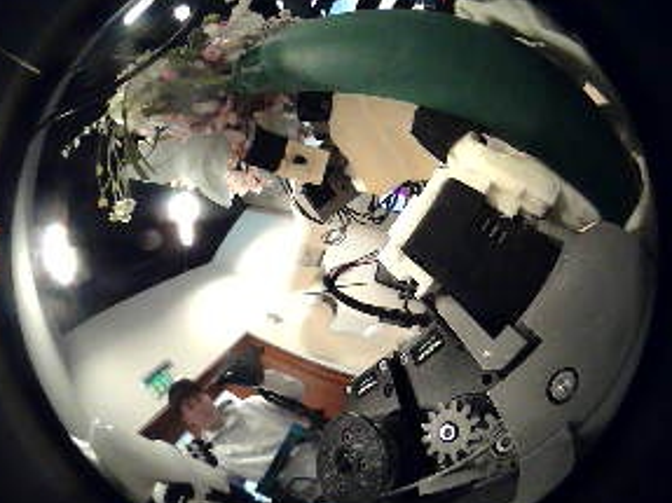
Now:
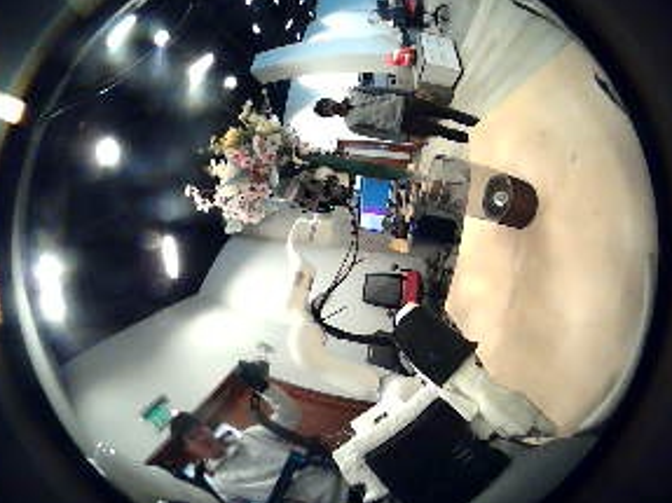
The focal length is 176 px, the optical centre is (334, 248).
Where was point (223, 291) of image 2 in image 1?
[237, 260]
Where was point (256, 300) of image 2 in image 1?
[269, 271]
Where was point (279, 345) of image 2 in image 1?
[289, 316]
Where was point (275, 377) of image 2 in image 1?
[281, 348]
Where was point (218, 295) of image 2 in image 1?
[232, 264]
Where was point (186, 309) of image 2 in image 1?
[198, 277]
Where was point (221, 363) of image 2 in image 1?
[229, 330]
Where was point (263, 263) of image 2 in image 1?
[279, 234]
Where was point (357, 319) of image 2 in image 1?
[368, 298]
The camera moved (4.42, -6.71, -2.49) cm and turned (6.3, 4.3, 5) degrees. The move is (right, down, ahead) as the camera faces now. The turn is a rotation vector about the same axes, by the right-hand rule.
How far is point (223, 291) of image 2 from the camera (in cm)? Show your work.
Match in image 1: (237, 260)
Lens distortion: too large to triangulate
Depth ≈ 232.7 cm
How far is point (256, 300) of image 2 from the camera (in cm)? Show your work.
Match in image 1: (269, 271)
Lens distortion: small
Without the rotation = (269, 271) rotated by (-6.3, -4.3, -5) degrees = (255, 299)
Shift in x = 255 - 256 = -1 px, too small to triangulate
Depth ≈ 221.6 cm
